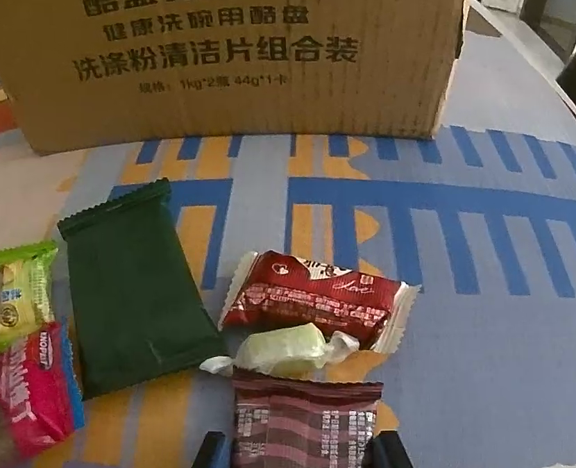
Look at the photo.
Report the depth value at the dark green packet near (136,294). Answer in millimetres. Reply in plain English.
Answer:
The dark green packet near (136,294) is at a depth of 146 mm.
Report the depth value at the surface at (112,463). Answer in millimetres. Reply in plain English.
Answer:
The surface at (112,463) is at a depth of 114 mm.
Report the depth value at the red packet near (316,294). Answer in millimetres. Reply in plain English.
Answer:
The red packet near (316,294) is at a depth of 132 mm.
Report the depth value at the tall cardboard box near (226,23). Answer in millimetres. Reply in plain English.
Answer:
The tall cardboard box near (226,23) is at a depth of 171 mm.
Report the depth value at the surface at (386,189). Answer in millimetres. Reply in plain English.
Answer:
The surface at (386,189) is at a depth of 192 mm.
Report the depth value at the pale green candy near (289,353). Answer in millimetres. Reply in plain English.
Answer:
The pale green candy near (289,353) is at a depth of 121 mm.
